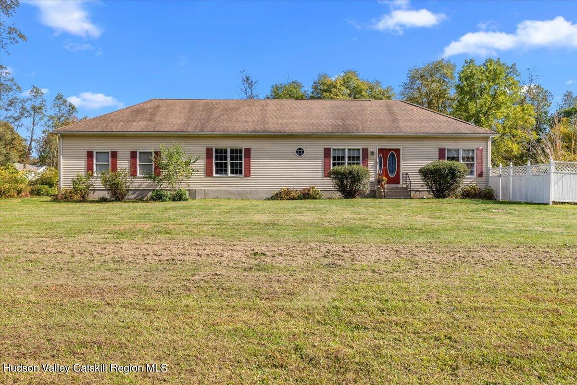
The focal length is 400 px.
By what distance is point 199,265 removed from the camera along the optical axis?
5.32m

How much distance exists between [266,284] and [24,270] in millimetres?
3207

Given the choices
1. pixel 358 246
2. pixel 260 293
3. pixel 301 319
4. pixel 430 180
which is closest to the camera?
pixel 301 319

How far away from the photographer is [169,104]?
2023cm

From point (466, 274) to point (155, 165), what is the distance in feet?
49.0

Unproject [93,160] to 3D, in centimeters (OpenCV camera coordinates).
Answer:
(-852, -142, 1738)

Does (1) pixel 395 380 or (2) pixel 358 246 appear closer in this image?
(1) pixel 395 380

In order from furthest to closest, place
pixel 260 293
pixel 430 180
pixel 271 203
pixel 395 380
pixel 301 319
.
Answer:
pixel 430 180, pixel 271 203, pixel 260 293, pixel 301 319, pixel 395 380

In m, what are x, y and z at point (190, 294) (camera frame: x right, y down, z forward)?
(-1.03, 1.07, 4.17)

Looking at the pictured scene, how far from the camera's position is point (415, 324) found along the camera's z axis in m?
3.36

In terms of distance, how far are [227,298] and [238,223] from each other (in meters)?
4.88

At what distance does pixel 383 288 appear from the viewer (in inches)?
168

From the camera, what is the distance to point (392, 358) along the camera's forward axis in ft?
9.23

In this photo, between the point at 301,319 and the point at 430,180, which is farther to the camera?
the point at 430,180

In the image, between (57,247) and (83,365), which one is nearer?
(83,365)

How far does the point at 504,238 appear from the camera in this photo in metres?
7.03

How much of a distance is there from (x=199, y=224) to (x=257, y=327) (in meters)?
5.80

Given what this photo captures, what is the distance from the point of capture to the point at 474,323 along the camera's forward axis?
11.1 feet

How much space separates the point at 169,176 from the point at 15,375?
14.6 metres

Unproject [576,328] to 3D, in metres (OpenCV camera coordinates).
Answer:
(2.37, 1.12, 3.28)

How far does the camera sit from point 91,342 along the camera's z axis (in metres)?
3.09

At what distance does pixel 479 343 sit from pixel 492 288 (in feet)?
4.82

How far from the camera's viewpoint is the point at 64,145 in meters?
17.3
